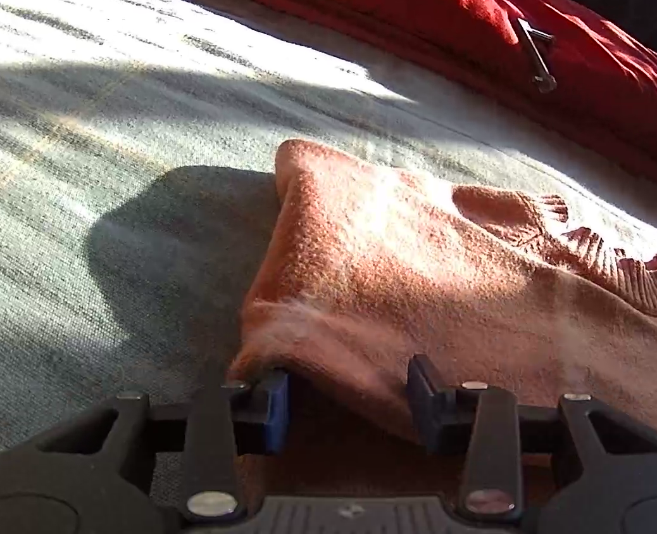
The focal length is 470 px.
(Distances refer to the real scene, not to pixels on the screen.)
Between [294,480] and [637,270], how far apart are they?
0.951 feet

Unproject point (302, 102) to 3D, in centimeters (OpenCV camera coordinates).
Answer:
(-1.9, -11.6, 32.1)

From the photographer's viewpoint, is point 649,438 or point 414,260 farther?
point 414,260

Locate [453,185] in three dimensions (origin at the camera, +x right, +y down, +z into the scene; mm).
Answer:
(84, -55, 306)

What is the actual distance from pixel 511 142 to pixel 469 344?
11.65 inches

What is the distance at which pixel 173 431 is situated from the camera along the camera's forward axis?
0.296ft

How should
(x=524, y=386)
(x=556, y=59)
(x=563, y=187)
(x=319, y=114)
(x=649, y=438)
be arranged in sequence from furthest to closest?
(x=556, y=59), (x=563, y=187), (x=319, y=114), (x=524, y=386), (x=649, y=438)

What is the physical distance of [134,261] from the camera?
0.177m

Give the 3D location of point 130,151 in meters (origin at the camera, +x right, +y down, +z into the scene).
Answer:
(-0.101, -0.057, 0.219)

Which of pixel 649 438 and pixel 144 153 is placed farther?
pixel 144 153

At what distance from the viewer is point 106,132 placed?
224mm

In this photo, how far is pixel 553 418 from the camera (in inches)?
3.45

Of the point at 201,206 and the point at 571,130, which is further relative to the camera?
the point at 571,130

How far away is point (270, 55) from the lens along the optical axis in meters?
0.367

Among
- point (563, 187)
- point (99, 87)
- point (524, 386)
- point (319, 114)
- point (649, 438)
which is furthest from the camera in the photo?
point (563, 187)

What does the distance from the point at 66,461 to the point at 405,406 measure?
3.90 inches

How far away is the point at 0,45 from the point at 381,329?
322 millimetres

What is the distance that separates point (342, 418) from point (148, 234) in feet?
0.366

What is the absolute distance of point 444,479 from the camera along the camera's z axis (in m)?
0.140

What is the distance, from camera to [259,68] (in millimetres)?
340

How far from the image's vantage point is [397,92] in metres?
0.398

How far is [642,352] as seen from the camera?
0.721 feet

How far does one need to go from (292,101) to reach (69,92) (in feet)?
0.506
